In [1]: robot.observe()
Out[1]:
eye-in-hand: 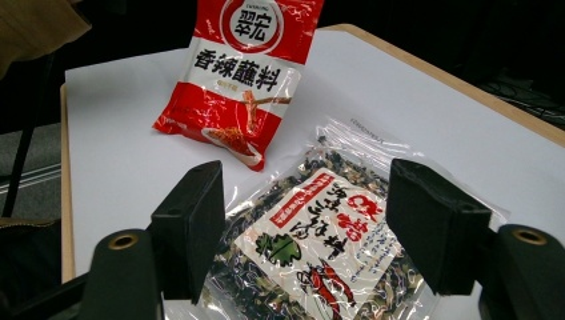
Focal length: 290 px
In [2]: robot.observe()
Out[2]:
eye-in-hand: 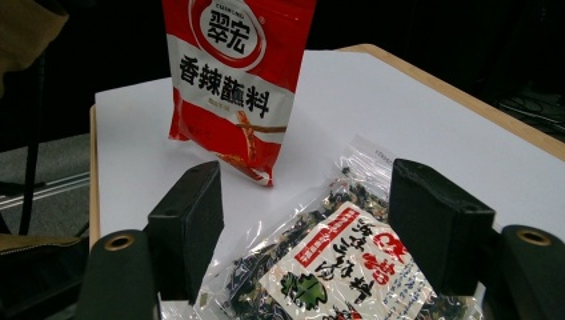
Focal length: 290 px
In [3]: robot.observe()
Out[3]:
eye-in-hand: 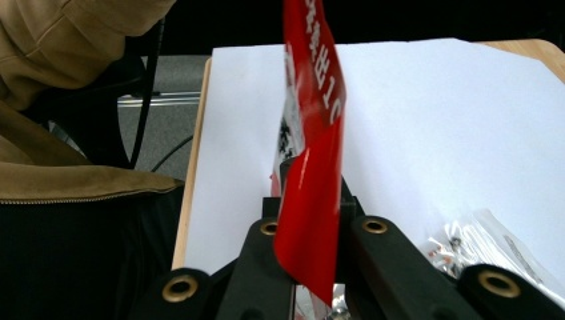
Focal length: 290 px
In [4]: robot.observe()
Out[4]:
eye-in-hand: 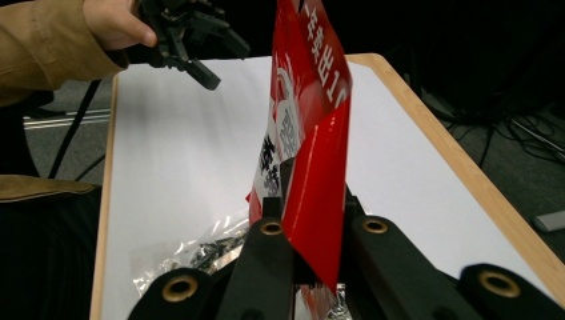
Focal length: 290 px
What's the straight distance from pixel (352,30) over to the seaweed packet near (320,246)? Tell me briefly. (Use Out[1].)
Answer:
About 22.4 inches.
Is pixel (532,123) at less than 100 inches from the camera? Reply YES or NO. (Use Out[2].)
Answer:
YES.
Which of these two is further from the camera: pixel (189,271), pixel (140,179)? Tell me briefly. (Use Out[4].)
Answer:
Pixel (140,179) sits farther back.
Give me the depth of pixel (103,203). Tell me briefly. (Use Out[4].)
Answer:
I'd estimate 14.8 inches.
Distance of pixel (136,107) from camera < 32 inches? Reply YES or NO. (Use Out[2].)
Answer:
YES.
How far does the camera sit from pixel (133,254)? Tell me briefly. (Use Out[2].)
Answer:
About 2.4 inches from the camera.
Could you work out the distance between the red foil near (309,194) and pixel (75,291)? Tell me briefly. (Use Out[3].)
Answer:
Somewhere around 12.2 inches.
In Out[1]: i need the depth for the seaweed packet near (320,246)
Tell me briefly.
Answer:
Looks like 8.8 inches.
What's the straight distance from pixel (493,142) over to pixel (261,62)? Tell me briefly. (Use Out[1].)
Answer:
Roughly 11.4 inches in a straight line.
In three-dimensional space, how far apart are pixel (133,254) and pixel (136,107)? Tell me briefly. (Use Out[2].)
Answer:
Roughly 17.4 inches.
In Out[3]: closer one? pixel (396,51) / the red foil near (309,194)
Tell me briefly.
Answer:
Pretty sure it's the red foil near (309,194).
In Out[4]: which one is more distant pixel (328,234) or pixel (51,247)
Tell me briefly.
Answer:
Probably pixel (51,247).
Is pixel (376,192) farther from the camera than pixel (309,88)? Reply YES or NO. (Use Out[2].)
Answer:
NO.
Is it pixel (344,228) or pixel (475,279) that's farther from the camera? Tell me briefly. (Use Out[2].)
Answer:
The farther one is pixel (344,228).
